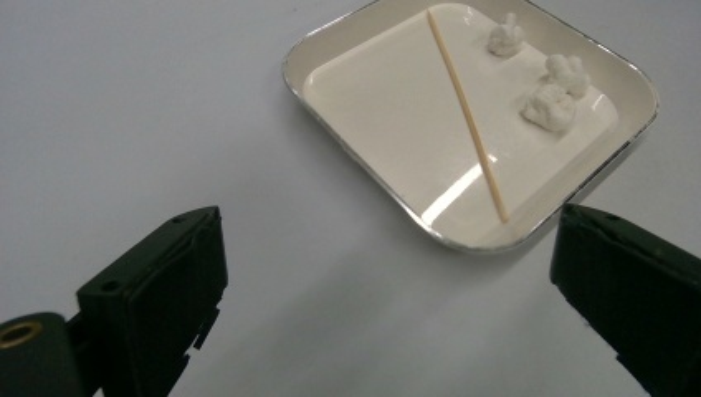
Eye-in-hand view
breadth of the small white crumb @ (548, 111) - 22 mm
